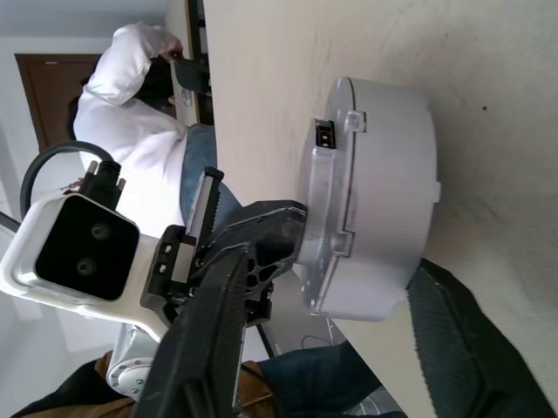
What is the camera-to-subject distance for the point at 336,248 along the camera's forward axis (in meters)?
0.09

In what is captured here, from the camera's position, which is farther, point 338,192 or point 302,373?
point 302,373

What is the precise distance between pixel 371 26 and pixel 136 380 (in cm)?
27.4

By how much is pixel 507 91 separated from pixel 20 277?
18.2 centimetres

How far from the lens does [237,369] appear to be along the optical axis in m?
0.08

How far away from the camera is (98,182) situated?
195 millimetres

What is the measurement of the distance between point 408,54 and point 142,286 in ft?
0.52

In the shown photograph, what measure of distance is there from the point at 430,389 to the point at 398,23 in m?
0.13

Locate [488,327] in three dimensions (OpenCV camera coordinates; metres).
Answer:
(0.044, 0.024, 0.069)

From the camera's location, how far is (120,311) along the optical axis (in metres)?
0.16

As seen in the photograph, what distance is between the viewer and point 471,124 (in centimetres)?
11.3

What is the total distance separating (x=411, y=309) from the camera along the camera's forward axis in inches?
3.52

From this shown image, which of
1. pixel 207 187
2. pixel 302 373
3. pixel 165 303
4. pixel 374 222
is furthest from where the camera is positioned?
pixel 302 373

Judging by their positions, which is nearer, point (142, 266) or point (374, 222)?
point (374, 222)

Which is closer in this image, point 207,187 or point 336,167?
point 336,167

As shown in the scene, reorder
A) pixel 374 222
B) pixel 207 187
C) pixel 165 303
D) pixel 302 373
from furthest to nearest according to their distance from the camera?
pixel 302 373 > pixel 207 187 > pixel 165 303 > pixel 374 222

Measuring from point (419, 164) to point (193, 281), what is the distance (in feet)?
0.35

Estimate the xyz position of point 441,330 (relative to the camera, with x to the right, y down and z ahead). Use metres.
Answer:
(0.037, 0.027, 0.075)

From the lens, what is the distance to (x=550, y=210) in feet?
0.30

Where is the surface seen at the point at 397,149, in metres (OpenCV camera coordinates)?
(0.031, -0.015, 0.086)

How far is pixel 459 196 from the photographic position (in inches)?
4.76

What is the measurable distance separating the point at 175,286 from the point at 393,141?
111 millimetres

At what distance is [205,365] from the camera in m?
0.06
